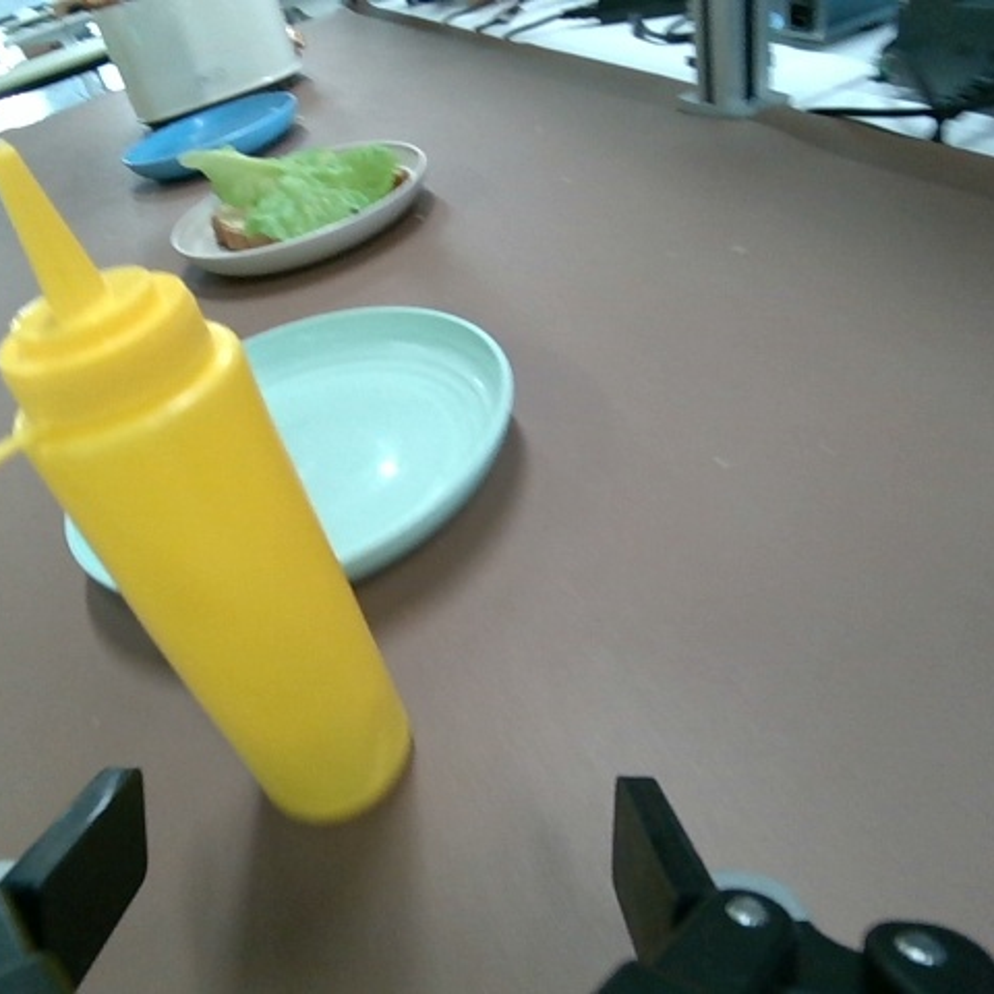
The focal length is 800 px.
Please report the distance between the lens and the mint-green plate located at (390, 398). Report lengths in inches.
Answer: 14.8 inches.
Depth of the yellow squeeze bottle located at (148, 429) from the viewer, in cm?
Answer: 14.1 centimetres.
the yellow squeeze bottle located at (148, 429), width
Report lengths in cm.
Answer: 4.3 centimetres.
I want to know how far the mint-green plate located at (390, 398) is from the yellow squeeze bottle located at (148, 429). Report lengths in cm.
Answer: 24.0 centimetres.
